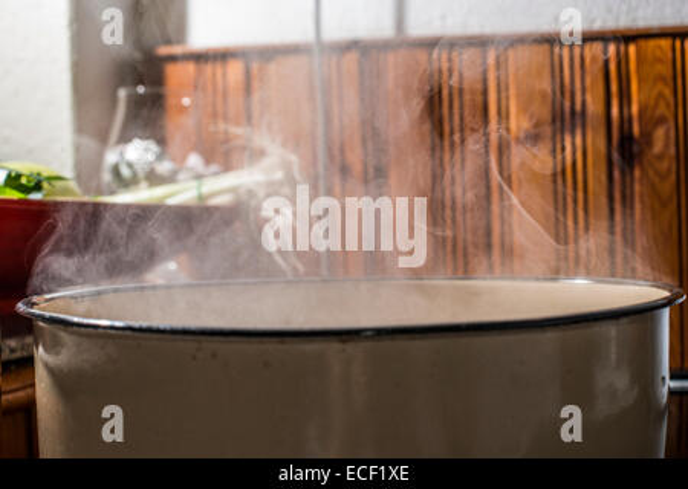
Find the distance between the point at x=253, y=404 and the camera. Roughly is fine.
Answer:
The camera is 46 centimeters from the point at x=253, y=404.
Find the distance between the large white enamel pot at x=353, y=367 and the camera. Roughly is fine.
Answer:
The camera is 45 centimeters from the large white enamel pot at x=353, y=367.
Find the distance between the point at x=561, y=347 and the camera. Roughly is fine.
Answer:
The camera is 48 centimeters from the point at x=561, y=347.
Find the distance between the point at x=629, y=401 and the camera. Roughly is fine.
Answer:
The camera is 51 centimeters from the point at x=629, y=401.
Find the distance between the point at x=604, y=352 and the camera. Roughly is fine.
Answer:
The camera is 49 centimeters from the point at x=604, y=352.
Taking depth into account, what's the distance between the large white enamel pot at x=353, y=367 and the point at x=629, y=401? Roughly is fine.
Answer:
They're about 14 centimeters apart.
